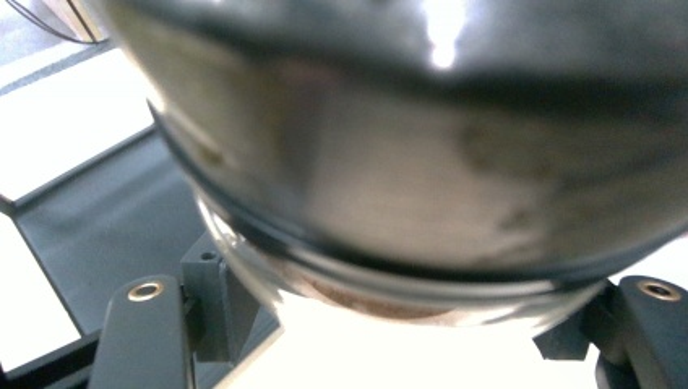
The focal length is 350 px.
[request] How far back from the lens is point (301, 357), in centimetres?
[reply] 24.7 centimetres
